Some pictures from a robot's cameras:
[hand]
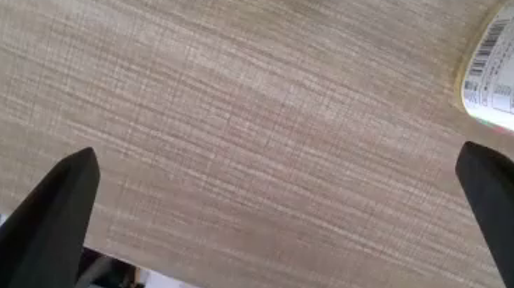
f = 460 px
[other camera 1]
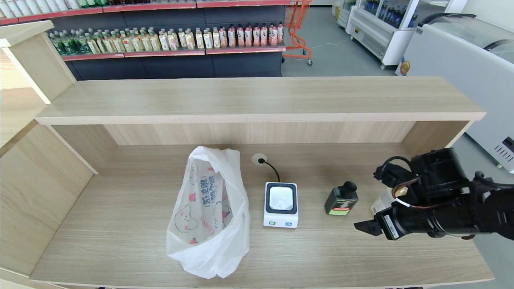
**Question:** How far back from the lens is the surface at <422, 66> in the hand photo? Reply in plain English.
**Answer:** The z-distance from the camera to the surface at <422, 66> in the hand photo is 22.5 cm.

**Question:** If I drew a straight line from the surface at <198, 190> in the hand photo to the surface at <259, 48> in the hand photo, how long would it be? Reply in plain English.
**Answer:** Going straight from the surface at <198, 190> in the hand photo to the surface at <259, 48> in the hand photo covers 7.9 cm.

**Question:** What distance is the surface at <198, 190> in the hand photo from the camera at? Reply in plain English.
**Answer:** The surface at <198, 190> in the hand photo lies at roughly 24.0 cm from the camera.

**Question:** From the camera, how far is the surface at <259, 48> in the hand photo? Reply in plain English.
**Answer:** The camera sees the surface at <259, 48> in the hand photo at a depth of 22.5 cm.

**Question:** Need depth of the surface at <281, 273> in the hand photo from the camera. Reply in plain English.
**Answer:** Relative to the camera, the surface at <281, 273> in the hand photo sits at a depth of 24.9 cm.

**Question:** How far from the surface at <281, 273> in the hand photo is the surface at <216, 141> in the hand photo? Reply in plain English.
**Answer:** Taking depth into account, the surface at <216, 141> in the hand photo and the surface at <281, 273> in the hand photo are 8.1 cm apart.

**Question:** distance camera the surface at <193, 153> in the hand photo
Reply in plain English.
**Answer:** The camera is separated from the surface at <193, 153> in the hand photo by 23.6 cm.

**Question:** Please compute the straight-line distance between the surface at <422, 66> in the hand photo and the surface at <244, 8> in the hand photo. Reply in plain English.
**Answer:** Measured in 3D, the distance from the surface at <422, 66> in the hand photo to the surface at <244, 8> in the hand photo is 8.9 cm.

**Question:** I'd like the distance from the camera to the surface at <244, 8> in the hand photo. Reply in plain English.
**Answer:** The scene depth at the surface at <244, 8> in the hand photo is 22.1 cm.

